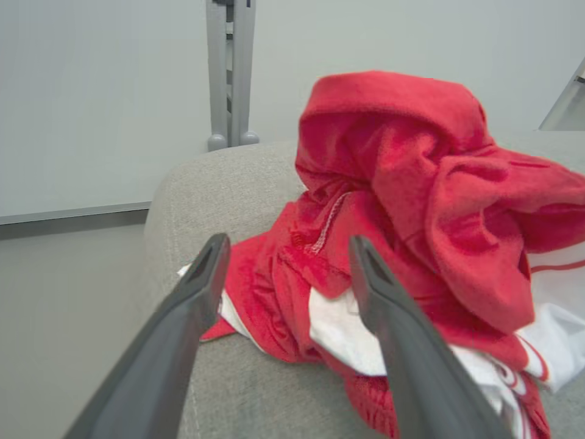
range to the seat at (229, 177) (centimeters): 32.2
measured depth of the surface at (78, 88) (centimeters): 52.1
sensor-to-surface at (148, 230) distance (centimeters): 31.5
